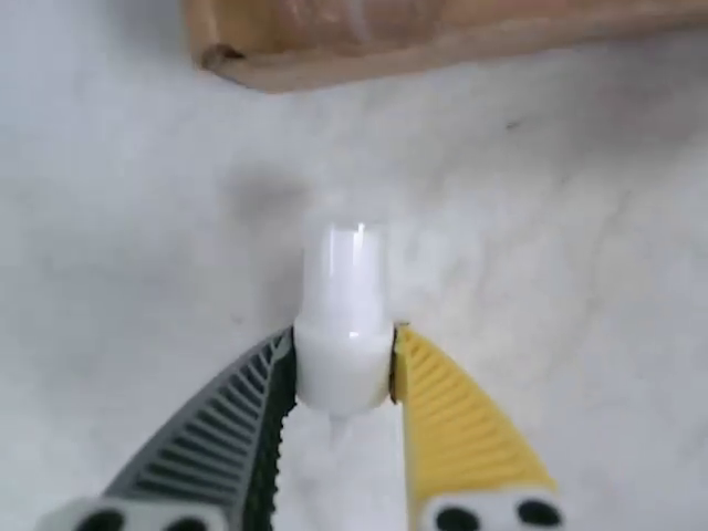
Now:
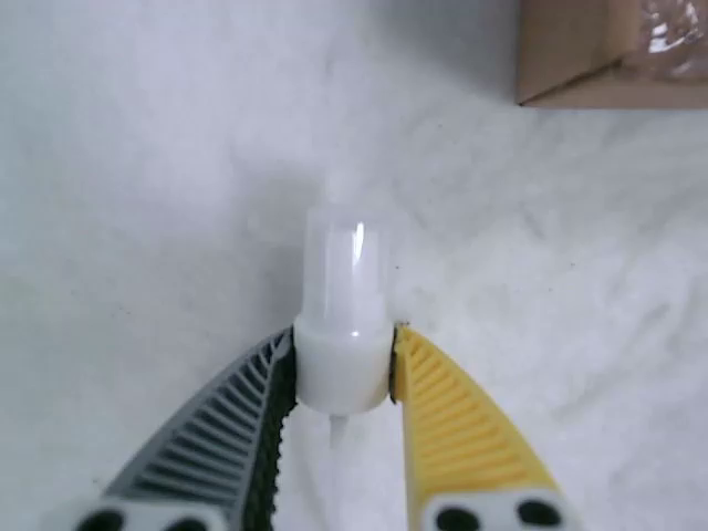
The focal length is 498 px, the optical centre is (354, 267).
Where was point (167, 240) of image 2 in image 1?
out of view
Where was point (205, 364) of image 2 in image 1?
[40, 392]
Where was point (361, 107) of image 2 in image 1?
[134, 121]
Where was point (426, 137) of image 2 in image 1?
[204, 141]
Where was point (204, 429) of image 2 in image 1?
on the gripper
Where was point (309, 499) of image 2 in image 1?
hidden
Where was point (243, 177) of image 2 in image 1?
[36, 207]
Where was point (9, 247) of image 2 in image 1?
out of view
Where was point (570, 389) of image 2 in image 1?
hidden
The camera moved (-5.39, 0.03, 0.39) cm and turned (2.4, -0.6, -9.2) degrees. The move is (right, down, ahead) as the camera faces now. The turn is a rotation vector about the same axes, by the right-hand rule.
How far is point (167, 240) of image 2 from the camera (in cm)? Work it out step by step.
Same point in image 1: out of view, so can't triangulate
Depth by eye ≈ 14.2 cm
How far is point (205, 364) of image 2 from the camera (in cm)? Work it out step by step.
Same point in image 1: (40, 392)
Lens distortion: small
With the camera's turn undone = (40, 392) rotated by (-2.4, 0.6, 9.2) degrees = (27, 362)
Disparity in x = 27 − 205 = -178 px
Pixels from centre = 27 − 354 = -327 px
Depth = (focal length × move right − pixels from centre × move ahead) / disparity = (498 × (-5.39) − (-327) × 0.39) / (-178) = (-2684.22 − (-127.53)) / (-178) = -2556.69 / (-178) = 14.4 cm
